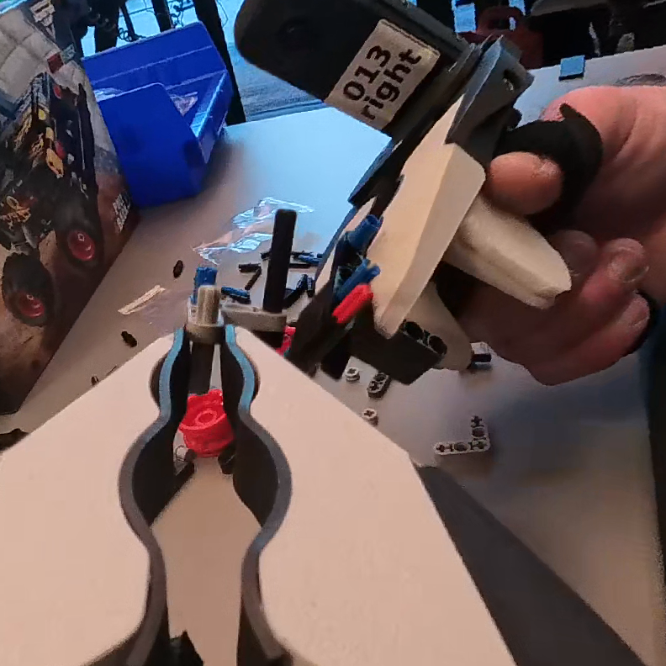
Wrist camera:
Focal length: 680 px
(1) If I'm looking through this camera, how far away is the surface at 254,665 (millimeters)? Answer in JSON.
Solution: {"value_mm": 70}
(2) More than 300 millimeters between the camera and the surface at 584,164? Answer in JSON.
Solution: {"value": false}
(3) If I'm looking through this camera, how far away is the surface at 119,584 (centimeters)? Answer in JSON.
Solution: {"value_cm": 7.1}
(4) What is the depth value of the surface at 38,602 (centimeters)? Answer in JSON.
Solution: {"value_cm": 6.7}
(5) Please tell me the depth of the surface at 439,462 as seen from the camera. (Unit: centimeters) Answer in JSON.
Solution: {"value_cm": 30.7}
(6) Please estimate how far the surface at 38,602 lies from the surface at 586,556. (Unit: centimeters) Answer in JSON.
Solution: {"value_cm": 23.1}
